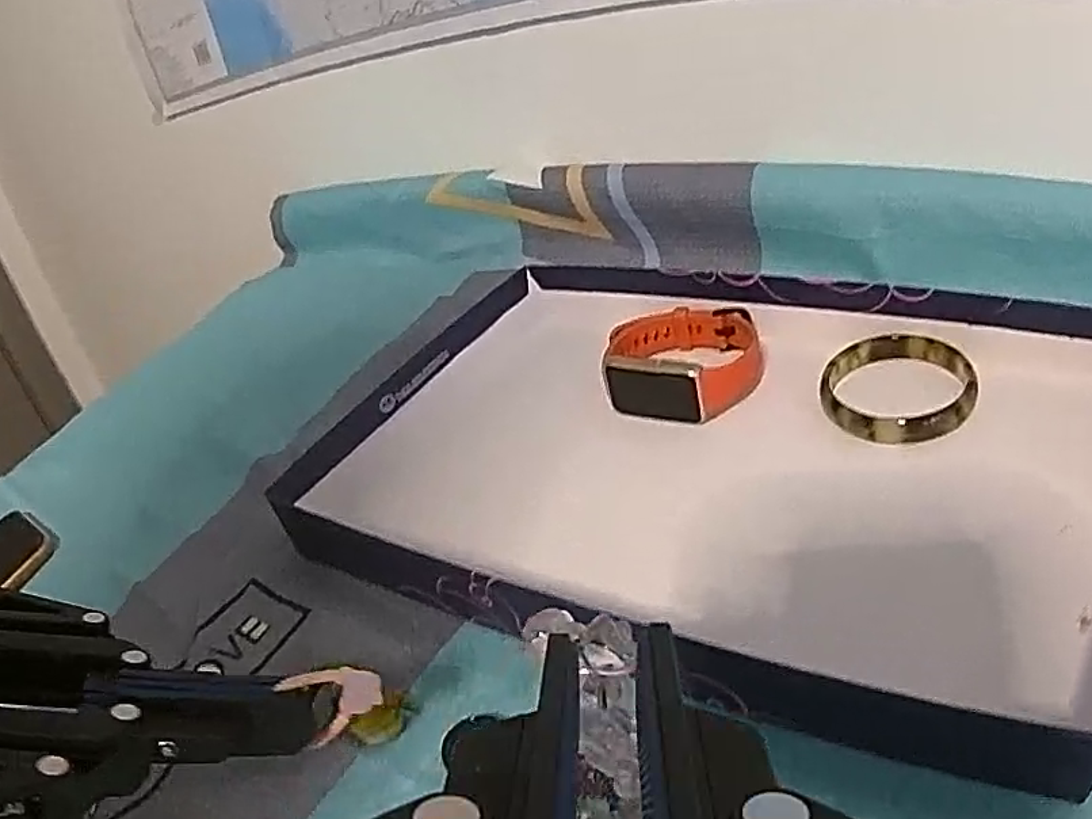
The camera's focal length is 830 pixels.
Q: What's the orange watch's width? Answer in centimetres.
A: 6.4 cm
